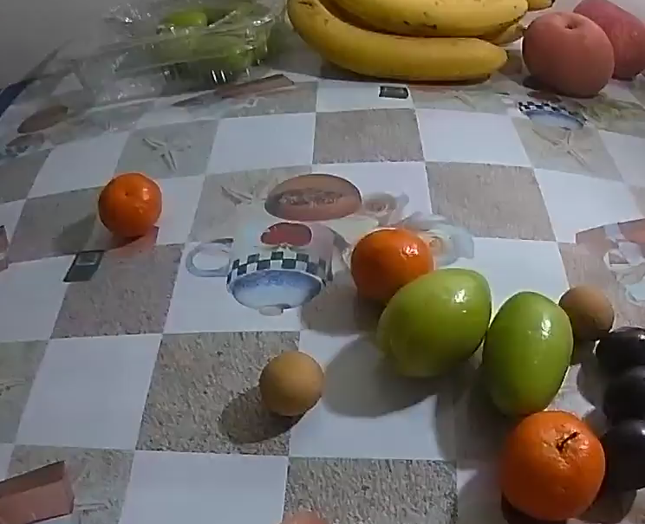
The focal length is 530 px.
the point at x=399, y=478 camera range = 18.8 centimetres.
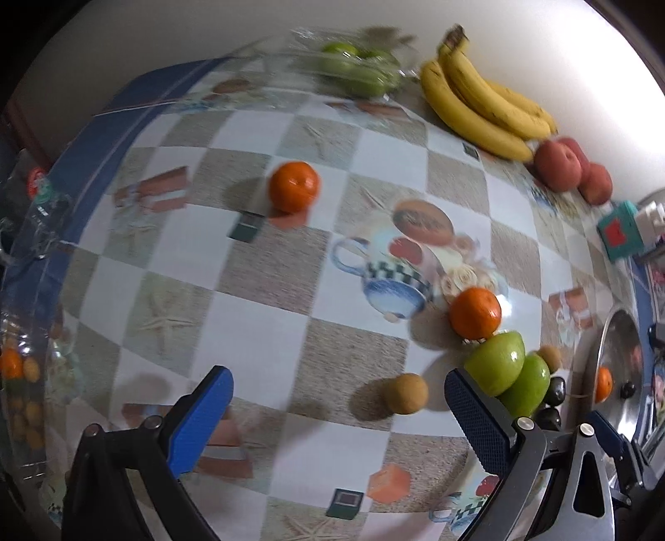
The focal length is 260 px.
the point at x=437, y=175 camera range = 20.2 centimetres.
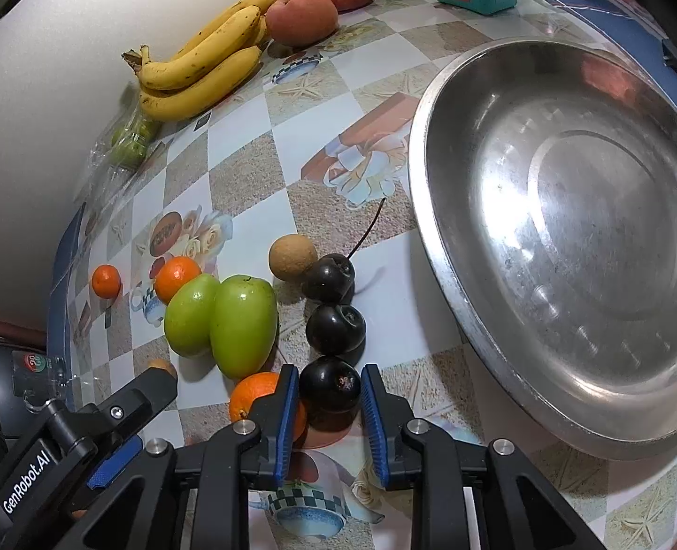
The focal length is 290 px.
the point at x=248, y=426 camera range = 7.3 centimetres.
